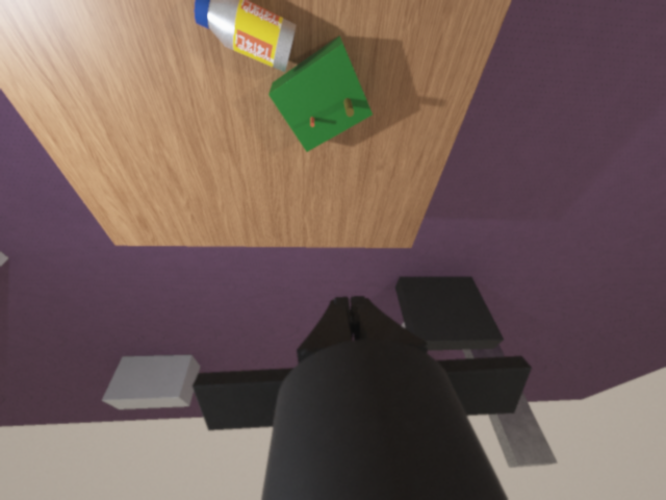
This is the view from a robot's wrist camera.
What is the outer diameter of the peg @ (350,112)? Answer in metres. approx. 0.01 meters
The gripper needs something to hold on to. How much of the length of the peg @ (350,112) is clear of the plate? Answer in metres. approx. 0.04 meters
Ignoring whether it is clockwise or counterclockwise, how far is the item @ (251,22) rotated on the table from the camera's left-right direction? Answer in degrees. approx. 22 deg
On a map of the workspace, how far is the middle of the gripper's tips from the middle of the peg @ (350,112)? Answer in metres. approx. 0.03 meters
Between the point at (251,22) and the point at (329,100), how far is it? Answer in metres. approx. 0.11 meters
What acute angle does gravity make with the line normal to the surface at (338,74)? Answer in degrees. approx. 0 deg
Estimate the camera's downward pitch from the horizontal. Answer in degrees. approx. 43 deg
